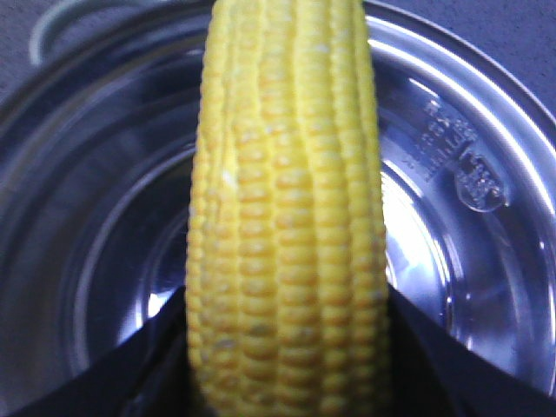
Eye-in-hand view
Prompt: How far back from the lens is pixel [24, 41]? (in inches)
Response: The camera is 13.0 in from pixel [24, 41].

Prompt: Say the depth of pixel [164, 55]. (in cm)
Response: Close to 18.2 cm.

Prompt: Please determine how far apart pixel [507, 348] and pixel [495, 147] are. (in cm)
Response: Around 8.2 cm, point to point.

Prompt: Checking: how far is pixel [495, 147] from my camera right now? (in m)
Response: Roughly 0.184 m.

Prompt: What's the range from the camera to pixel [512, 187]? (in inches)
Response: 7.1 in, roughly.

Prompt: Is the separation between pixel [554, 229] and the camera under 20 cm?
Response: yes

